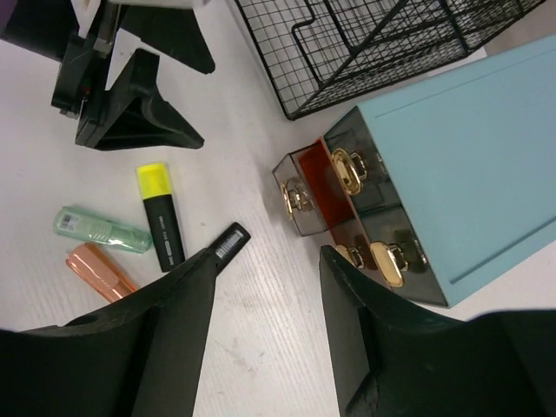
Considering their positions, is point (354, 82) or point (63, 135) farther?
point (354, 82)

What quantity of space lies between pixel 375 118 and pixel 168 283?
0.20 meters

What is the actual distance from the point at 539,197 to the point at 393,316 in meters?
0.28

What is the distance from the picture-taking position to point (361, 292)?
0.09m

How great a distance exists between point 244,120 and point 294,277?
7.07 inches

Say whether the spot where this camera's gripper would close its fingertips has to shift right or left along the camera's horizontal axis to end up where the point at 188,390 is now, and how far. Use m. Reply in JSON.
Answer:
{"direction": "left", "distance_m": 0.022}

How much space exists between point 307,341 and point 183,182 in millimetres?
210

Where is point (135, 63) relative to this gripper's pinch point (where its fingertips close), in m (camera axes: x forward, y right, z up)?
(0.007, -0.061, 0.087)

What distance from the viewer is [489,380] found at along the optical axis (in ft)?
0.11

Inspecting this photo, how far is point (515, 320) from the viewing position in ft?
0.11

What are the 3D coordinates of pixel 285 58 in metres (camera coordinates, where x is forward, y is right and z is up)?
(0.401, 0.006, 0.179)

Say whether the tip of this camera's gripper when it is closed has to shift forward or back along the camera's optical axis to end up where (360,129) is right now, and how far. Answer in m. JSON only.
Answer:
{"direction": "forward", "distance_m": 0.106}

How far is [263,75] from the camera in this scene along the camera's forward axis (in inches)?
15.41

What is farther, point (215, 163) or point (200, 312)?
point (215, 163)

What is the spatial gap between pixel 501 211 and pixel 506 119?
3.15 inches

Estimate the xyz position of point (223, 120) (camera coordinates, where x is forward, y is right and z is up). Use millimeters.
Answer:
(372, -61, 98)

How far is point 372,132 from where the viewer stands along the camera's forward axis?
247 mm

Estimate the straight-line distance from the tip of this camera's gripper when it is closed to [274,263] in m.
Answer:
0.22

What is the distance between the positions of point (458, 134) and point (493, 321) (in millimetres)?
274

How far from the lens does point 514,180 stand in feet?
0.91

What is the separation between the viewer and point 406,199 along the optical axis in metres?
0.25

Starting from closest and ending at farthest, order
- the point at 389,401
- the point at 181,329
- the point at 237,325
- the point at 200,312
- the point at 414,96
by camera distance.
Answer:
the point at 389,401
the point at 181,329
the point at 200,312
the point at 414,96
the point at 237,325

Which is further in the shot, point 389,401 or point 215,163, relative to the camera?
point 215,163

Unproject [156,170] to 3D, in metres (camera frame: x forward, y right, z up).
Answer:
(0.331, -0.119, 0.039)

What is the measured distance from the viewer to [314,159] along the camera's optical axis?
0.33 m

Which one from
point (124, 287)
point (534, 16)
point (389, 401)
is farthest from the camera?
point (534, 16)

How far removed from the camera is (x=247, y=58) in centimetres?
38.9
